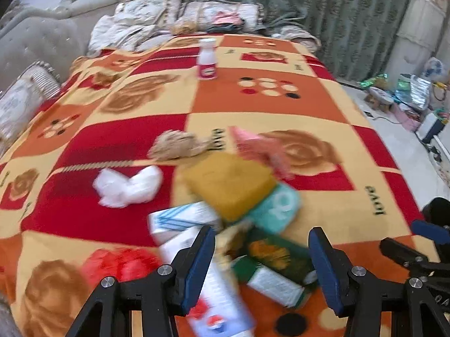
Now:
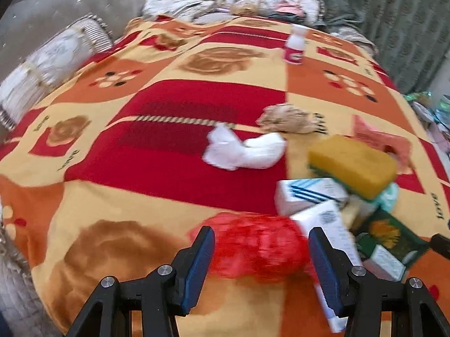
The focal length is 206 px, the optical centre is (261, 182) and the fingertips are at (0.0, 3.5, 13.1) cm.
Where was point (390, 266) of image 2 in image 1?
[279, 290]
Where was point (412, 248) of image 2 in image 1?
[311, 267]
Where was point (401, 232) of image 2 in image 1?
[289, 250]
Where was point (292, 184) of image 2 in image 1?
[160, 215]
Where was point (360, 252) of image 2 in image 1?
[238, 277]
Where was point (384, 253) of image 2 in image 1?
[268, 276]
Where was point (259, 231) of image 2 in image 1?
[119, 263]
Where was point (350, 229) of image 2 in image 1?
[228, 251]
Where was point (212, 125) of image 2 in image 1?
[112, 166]
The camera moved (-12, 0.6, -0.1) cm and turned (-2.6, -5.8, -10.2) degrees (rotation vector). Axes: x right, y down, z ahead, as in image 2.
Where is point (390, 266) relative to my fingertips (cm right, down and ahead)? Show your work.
Match in image 1: (279, 290)
Lens distortion: too large to triangulate
Depth by eye ≈ 17.1 cm
Right of the camera ≈ 13.5 cm
Down from the camera ≈ 8.8 cm
From the fingertips = (right, down, depth) - fingertips = (13.5, 8.8, 17.1) - (0.0, 3.5, 13.1) = (13.5, 5.3, 4.0) cm
Between the fingers? no
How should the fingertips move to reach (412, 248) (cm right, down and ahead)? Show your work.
Match in image 1: (311, 267)
Lens distortion: too large to triangulate
Depth by eye ≈ 17.7 cm
Right of the camera ≈ 17.1 cm
Down from the camera ≈ 7.4 cm
From the fingertips = (right, down, depth) - fingertips = (17.1, 7.4, 17.7) - (0.0, 3.5, 13.1) = (17.1, 3.9, 4.6) cm
Between the fingers? no
